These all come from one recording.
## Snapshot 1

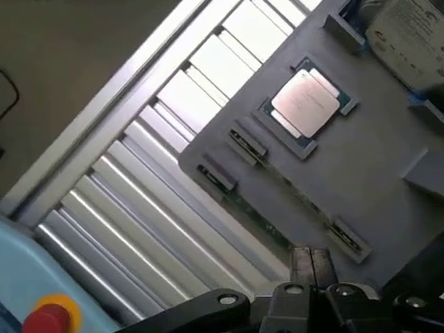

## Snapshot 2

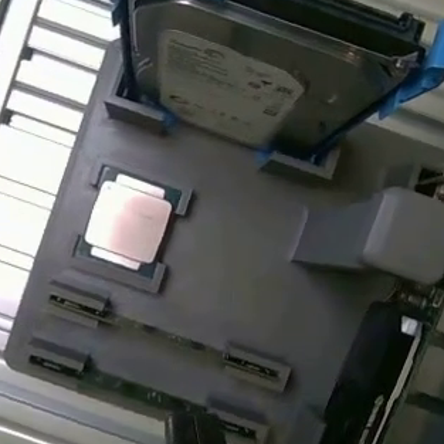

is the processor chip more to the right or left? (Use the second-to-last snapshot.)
right

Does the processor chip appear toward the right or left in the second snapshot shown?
left

